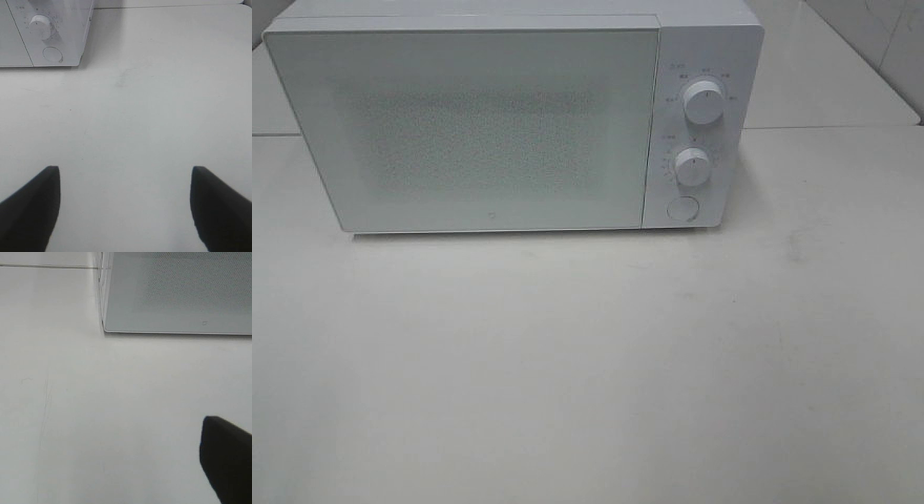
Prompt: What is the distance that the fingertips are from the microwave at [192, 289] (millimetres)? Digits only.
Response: 411

